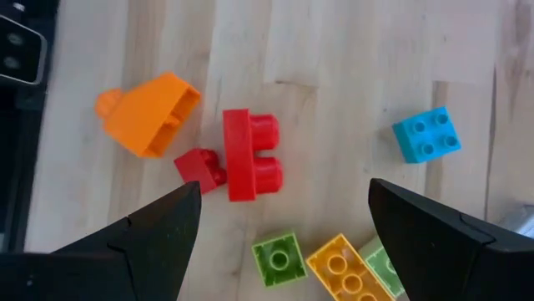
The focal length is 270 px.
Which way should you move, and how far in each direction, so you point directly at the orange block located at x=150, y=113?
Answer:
left by 93 mm / up by 12 mm
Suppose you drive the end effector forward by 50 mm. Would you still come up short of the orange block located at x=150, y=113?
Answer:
yes
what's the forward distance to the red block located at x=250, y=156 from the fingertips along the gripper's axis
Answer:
about 76 mm
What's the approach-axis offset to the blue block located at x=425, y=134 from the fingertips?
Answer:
about 83 mm
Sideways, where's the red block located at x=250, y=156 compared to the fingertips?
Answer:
left by 21 mm
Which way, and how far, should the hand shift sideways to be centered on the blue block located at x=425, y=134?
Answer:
right by 99 mm
